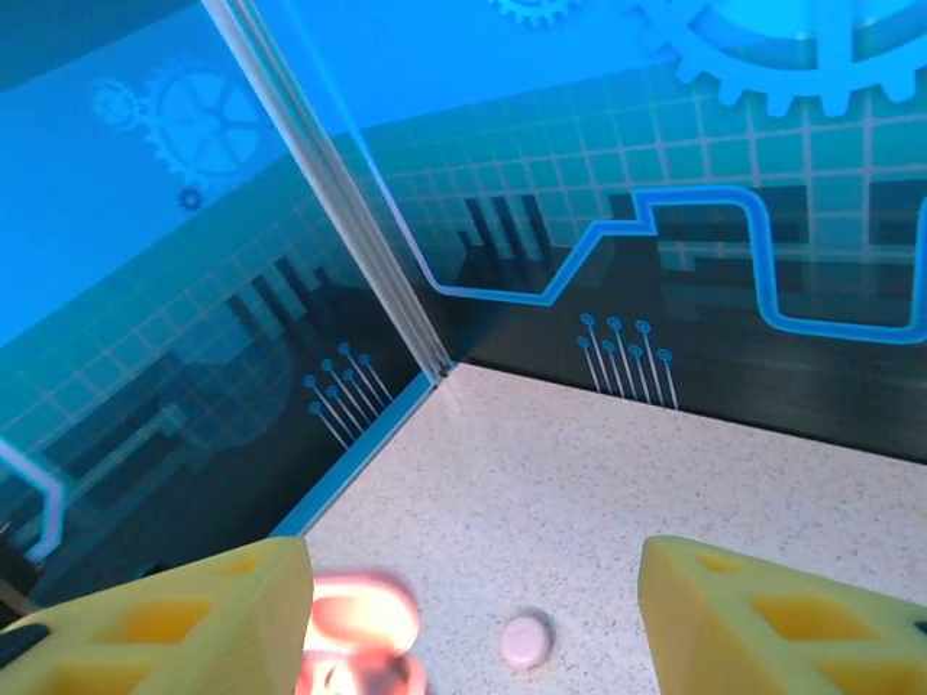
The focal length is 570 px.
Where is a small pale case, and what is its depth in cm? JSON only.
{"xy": [525, 637], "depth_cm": 53.5}
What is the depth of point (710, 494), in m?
0.591
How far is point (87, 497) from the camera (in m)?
0.657
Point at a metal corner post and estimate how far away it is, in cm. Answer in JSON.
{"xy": [335, 190], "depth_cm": 80.5}
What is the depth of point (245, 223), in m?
0.741
